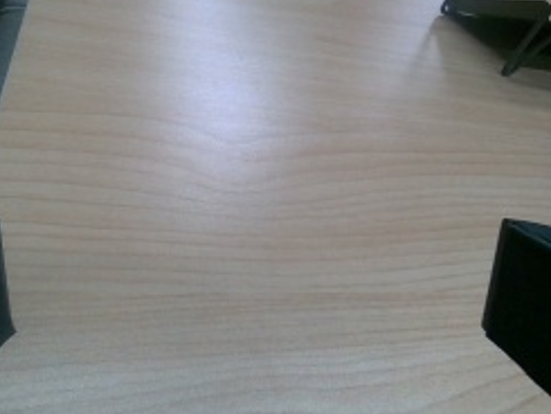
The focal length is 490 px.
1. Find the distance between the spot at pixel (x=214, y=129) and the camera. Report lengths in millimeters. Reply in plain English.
Looking through the camera, the spot at pixel (x=214, y=129) is about 203 mm away.
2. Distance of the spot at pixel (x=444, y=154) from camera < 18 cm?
No.
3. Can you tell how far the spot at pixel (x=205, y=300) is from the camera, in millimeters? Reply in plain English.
In this image, the depth of the spot at pixel (x=205, y=300) is roughly 144 mm.
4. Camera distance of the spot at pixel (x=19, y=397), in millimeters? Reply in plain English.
In this image, the depth of the spot at pixel (x=19, y=397) is roughly 109 mm.
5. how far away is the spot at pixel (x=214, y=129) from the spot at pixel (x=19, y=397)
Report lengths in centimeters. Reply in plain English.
Measured in 3D, the distance from the spot at pixel (x=19, y=397) to the spot at pixel (x=214, y=129) is 12.8 cm.
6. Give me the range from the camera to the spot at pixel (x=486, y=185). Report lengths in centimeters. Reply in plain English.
Looking through the camera, the spot at pixel (x=486, y=185) is about 23.1 cm away.
